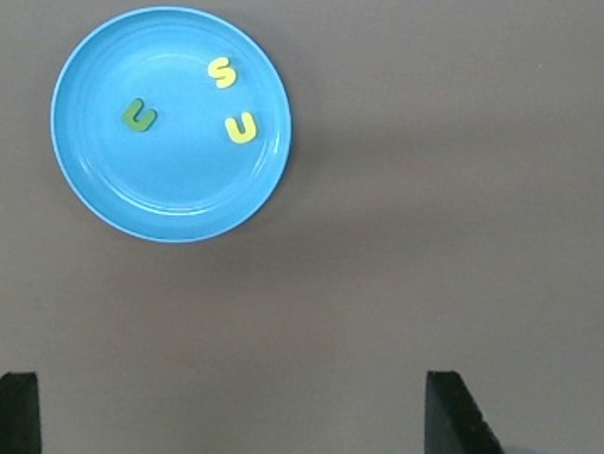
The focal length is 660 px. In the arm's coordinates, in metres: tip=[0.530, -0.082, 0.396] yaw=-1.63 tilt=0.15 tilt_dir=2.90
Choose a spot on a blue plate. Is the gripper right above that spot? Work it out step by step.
Blue plate: pixel (171, 131)
Going straight down, the gripper lands at: (275, 103)
Error right in the picture ≈ -0.089 m
Error up in the picture ≈ -0.024 m
Picture right, in the arm's axes = (cos(yaw), sin(yaw)) = (cos(-1.63), sin(-1.63)) = (-0.059, -0.998)
Picture up, in the arm's axes = (-sin(yaw), cos(yaw)) = (0.998, -0.059)
Move = error right × picture right + error up × picture up = -0.089 × (-0.059, -0.998) + (-0.024) × (0.998, -0.059) = (-0.019, 0.090) m
New position = tip + move = (0.530, -0.082) + (-0.019, 0.090) = (0.511, 0.008) m
Distance to move = √((-0.019)² + 0.090²) = 0.092 m
Lined up (within 0.02 m)? 0.092 ≥ 0.02, so no
